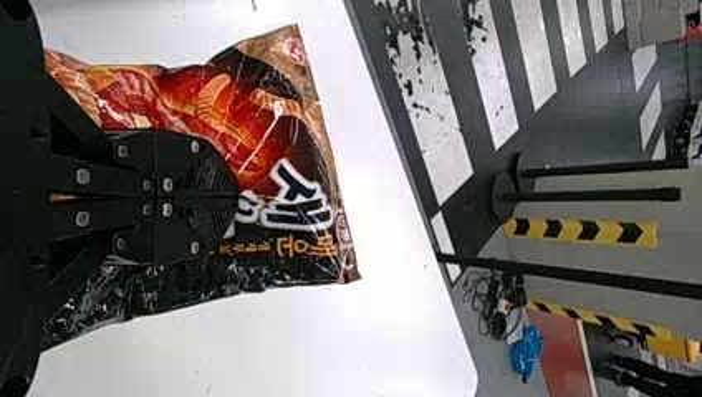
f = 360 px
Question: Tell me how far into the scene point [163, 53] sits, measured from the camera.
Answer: 13.5 in

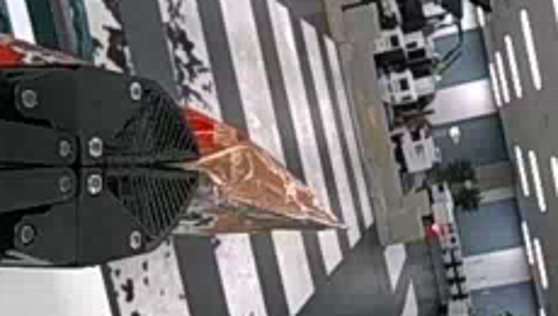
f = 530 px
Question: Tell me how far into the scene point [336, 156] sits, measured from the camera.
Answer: 204.4 in

